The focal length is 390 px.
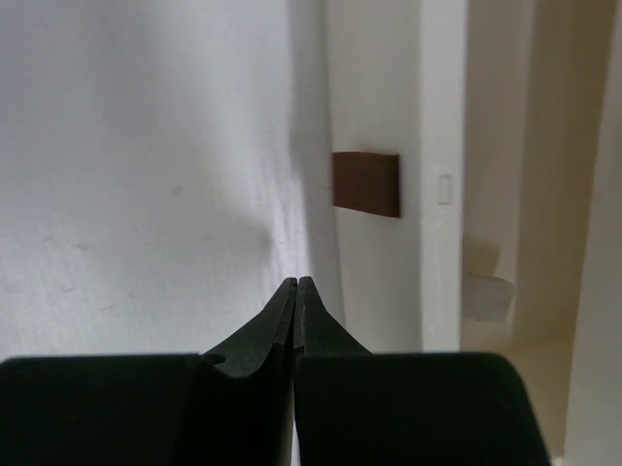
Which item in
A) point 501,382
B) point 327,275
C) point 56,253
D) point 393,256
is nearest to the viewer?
point 501,382

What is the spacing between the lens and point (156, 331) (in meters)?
0.18

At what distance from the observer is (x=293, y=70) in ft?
0.54

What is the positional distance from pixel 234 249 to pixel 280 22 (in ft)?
0.33

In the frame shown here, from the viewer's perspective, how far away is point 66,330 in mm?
164

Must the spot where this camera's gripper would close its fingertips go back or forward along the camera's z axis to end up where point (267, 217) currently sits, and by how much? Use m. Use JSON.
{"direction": "forward", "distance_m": 0.029}

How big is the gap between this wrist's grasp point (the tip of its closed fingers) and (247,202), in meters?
0.05

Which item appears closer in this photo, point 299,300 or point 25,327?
point 299,300

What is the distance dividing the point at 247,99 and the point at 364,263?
86mm

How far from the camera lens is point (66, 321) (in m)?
0.16

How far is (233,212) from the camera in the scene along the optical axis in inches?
6.81

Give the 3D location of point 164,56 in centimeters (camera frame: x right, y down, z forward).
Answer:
(-5.9, -7.1, 15.1)

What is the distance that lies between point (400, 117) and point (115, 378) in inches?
4.11

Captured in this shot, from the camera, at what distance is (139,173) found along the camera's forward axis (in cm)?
15.8

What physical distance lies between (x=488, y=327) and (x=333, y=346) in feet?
0.53

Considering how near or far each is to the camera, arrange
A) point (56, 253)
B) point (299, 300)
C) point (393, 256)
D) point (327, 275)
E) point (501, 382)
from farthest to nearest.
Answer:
1. point (327, 275)
2. point (56, 253)
3. point (393, 256)
4. point (299, 300)
5. point (501, 382)

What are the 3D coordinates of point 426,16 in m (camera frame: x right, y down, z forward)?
(0.029, -0.057, 0.098)

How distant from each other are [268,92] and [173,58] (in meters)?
0.04

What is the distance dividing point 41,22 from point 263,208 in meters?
0.11

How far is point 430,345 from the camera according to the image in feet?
0.40

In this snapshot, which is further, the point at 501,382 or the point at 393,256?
the point at 393,256

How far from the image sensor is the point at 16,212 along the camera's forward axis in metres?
0.15

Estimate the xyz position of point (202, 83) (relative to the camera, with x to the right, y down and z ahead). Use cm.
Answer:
(-4.5, -6.3, 15.7)

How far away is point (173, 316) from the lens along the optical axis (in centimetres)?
17.6

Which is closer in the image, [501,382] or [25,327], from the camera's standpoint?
[501,382]

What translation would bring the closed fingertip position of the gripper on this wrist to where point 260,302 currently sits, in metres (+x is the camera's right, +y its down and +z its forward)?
(-0.020, 0.013, 0.038)

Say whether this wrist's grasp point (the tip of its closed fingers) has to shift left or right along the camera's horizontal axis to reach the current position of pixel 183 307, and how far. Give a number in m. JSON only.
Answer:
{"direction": "left", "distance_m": 0.055}
